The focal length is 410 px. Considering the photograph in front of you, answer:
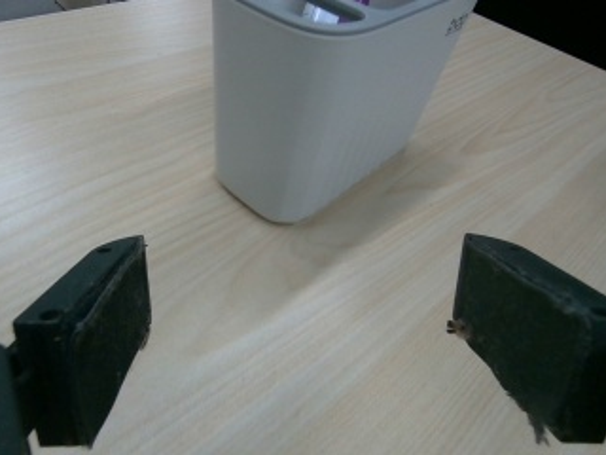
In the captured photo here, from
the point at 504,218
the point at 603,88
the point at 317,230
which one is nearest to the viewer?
the point at 317,230

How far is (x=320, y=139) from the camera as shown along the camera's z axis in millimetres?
188

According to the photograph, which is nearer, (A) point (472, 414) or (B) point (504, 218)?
(A) point (472, 414)

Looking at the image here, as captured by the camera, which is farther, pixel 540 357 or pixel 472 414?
pixel 472 414

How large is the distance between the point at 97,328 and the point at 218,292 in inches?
5.15

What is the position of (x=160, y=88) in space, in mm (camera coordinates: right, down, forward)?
(-110, -107, 308)

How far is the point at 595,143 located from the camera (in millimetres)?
369

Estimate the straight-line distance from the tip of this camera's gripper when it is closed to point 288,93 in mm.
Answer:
84

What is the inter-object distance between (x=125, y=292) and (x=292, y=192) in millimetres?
137

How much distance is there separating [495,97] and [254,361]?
34.1cm

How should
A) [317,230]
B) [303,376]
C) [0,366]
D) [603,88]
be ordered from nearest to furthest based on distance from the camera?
[0,366], [303,376], [317,230], [603,88]

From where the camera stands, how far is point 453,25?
208 mm

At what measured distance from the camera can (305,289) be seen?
21.1 cm

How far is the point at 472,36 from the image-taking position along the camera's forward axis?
0.49m

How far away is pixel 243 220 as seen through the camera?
233 millimetres

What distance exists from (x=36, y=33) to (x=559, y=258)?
1.416ft

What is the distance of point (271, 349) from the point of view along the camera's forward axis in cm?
18.5

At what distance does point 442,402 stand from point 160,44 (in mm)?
346

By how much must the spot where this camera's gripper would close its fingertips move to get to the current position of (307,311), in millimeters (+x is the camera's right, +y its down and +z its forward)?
(1, 34, 88)

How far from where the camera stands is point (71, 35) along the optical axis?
33.9 cm

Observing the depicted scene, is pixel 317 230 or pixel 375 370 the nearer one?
pixel 375 370

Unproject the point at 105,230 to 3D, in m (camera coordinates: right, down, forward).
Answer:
(-0.105, 0.001, 0.211)

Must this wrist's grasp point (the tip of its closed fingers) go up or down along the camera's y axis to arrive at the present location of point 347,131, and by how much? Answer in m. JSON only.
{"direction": "up", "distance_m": 0.054}

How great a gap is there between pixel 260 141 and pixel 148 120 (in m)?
0.12

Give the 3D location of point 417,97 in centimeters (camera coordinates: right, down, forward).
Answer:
(6.7, -7.6, 24.7)

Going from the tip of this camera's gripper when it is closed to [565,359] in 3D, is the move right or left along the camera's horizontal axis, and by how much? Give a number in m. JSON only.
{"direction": "right", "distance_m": 0.042}

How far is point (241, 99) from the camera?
18.8cm
